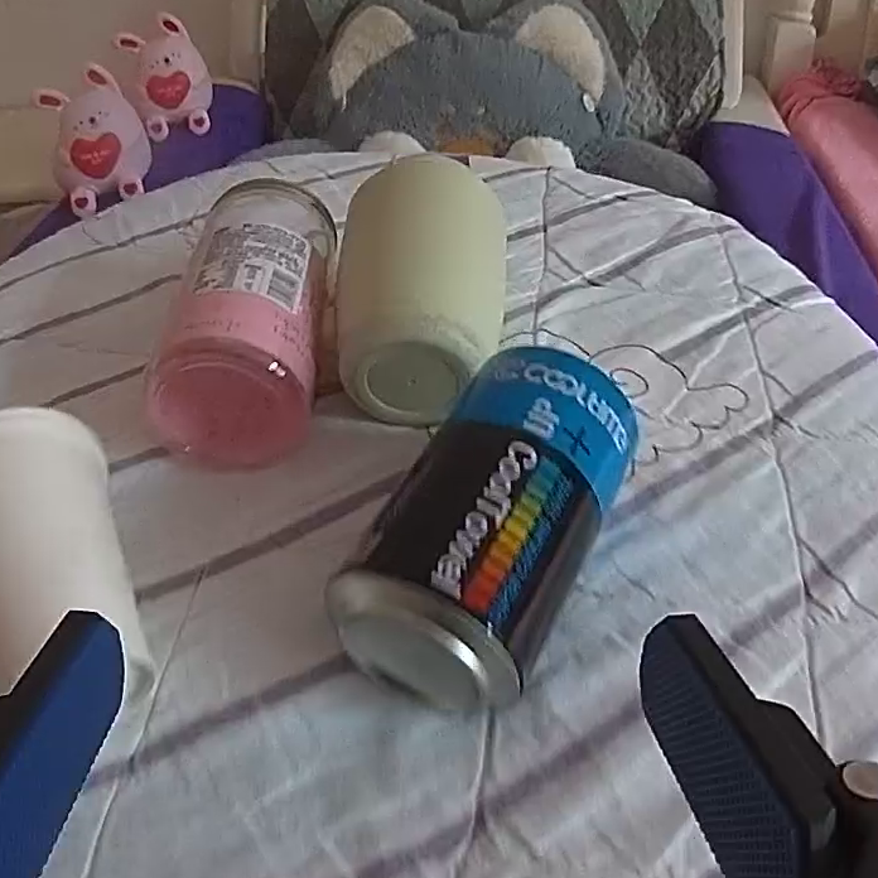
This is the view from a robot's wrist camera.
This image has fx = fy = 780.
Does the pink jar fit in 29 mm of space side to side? no
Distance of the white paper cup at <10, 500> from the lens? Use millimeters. 225 mm
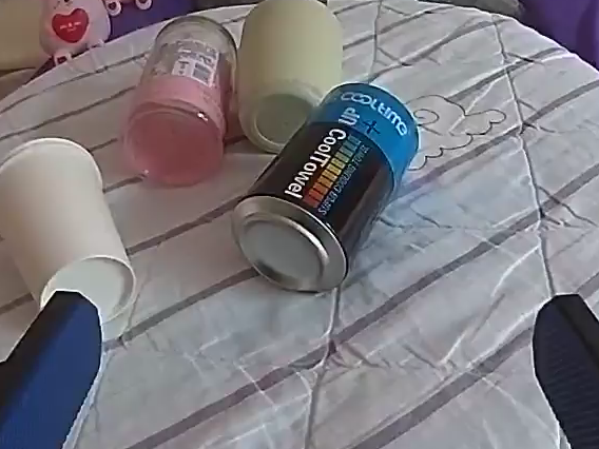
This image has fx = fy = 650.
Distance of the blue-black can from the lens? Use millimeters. 303 mm
